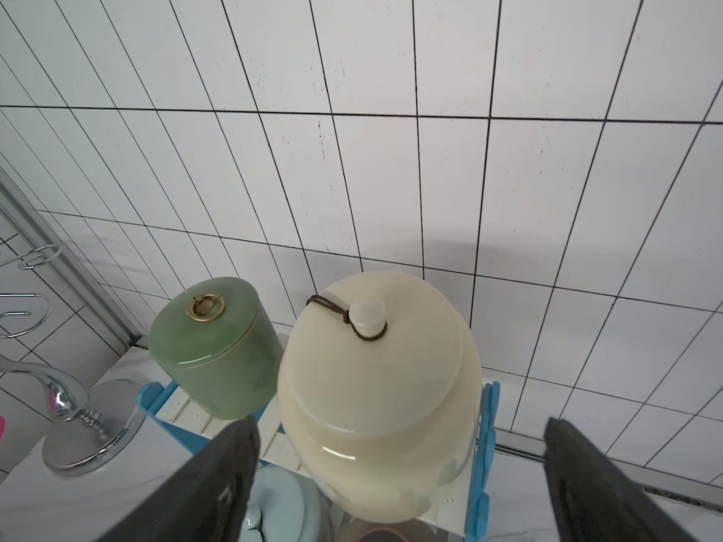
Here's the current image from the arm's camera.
In this image, is the green canister at (214, 345) less than 29 centimetres from the tips of the fingers? Answer: yes
